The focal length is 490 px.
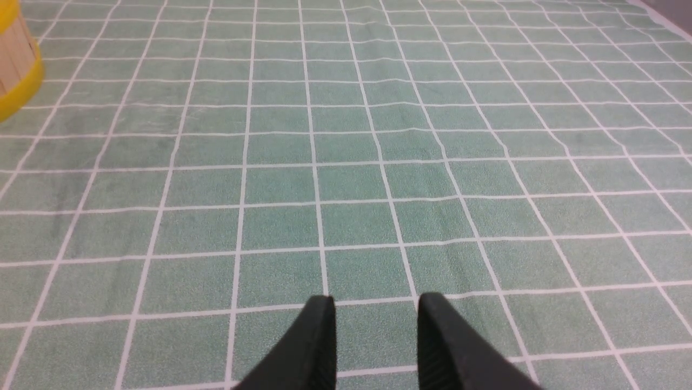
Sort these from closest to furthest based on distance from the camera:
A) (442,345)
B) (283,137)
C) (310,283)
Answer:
(442,345)
(310,283)
(283,137)

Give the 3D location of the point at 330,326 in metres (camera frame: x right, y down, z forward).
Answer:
(-0.006, 0.026, 0.103)

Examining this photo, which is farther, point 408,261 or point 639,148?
point 639,148

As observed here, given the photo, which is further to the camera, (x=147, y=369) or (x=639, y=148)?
(x=639, y=148)

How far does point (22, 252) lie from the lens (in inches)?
10.76

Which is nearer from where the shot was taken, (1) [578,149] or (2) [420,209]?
(2) [420,209]

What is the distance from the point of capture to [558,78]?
462mm

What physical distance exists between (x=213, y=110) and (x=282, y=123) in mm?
57

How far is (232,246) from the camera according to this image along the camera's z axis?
0.935 ft

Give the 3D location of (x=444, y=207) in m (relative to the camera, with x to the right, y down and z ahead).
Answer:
(0.057, 0.002, 0.320)

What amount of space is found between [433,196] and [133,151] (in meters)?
0.210

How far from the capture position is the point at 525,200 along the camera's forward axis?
330 mm

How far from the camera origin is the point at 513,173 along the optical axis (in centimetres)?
35.2

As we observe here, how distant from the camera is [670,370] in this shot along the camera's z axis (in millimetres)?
242

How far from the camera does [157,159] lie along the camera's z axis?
0.339 meters

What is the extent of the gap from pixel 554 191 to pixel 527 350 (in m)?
0.134

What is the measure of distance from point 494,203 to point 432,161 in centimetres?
5.6

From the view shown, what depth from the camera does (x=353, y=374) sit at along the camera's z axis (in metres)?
0.231

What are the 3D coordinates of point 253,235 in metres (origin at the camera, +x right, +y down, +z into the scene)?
(-0.062, 0.019, 0.292)

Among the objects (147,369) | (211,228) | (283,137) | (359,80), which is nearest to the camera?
(147,369)

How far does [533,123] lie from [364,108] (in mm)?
139

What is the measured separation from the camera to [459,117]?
403mm

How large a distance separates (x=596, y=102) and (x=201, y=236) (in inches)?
13.81
